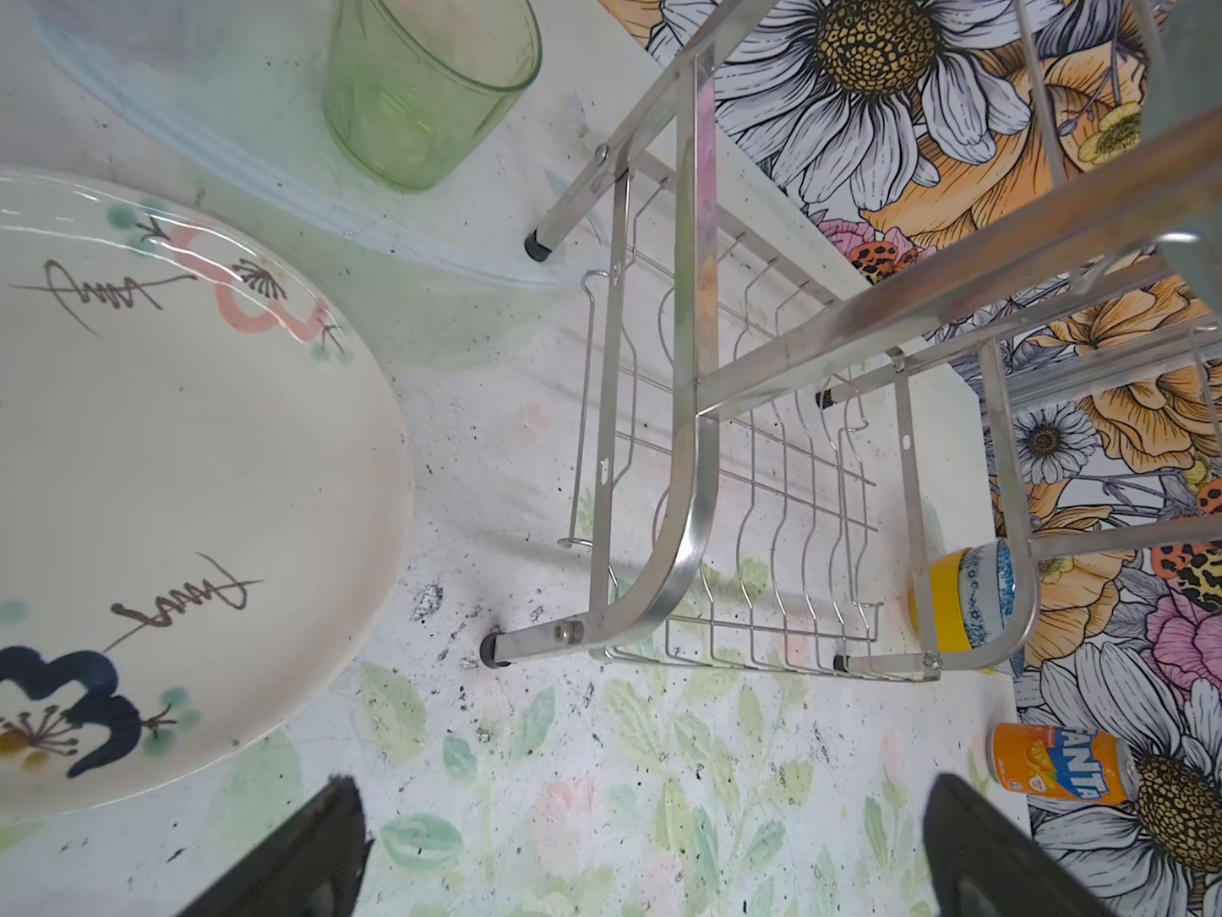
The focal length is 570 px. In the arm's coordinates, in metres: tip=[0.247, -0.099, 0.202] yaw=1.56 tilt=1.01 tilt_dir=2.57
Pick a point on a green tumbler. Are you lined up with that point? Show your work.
Green tumbler: pixel (430, 88)
Where the gripper would land if lowered vertically: (337, 750)
Offset right in the image ≈ -0.023 m (measured in the arm's xy plane; from this camera angle, the point appears right of the landing spot)
Offset up in the image ≈ 0.243 m
Image right, in the arm's axes = (cos(yaw), sin(yaw)) = (cos(1.56), sin(1.56)) = (0.011, 1.000)
Image up, in the arm's axes = (-sin(yaw), cos(yaw)) = (-1.000, 0.011)
Move = offset right × image right + offset up × image up = -0.023 × (0.011, 1.000) + 0.243 × (-1.000, 0.011) = (-0.243, -0.020) m
Goal = tip + move = (0.247, -0.099) + (-0.243, -0.020) = (0.004, -0.119) m
Length of the move = √((-0.243)² + (-0.020)²) = 0.244 m
Lined up (within 0.02 m)? 0.244 ≥ 0.02, so no
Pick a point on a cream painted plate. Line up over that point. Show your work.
Cream painted plate: pixel (77, 482)
Where the gripper would land if lowered vertically: (337, 750)
Offset right in the image ≈ -0.097 m
Offset up in the image ≈ 0.085 m
Image right, in the arm's axes = (cos(yaw), sin(yaw)) = (cos(1.56), sin(1.56)) = (0.011, 1.000)
Image up, in the arm's axes = (-sin(yaw), cos(yaw)) = (-1.000, 0.011)
Move = offset right × image right + offset up × image up = -0.097 × (0.011, 1.000) + 0.085 × (-1.000, 0.011) = (-0.086, -0.096) m
Goal = tip + move = (0.247, -0.099) + (-0.086, -0.096) = (0.161, -0.195) m
Length of the move = √((-0.086)² + (-0.096)²) = 0.129 m
Lined up before the move (within 0.02 m)? 0.129 ≥ 0.02, so no
